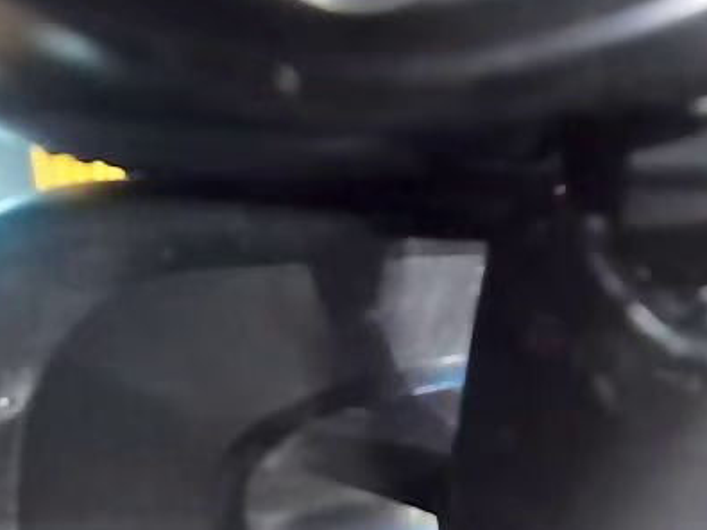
Between pixel (296,489) and pixel (6,228), the more distant from the lens is pixel (296,489).
Pixel (81,362) has a depth from the camera of 91 millimeters.
The image puts pixel (93,355) at a depth of 90 millimeters.
The estimated distance from pixel (81,362) to pixel (280,362) is 33 millimeters.
Seen from the camera, pixel (142,434) lies at a depth of 98 millimeters.
The distance from the camera to pixel (280,362) comes out to 94 millimeters.
The estimated depth of pixel (181,355) from the camera is 92 millimeters.
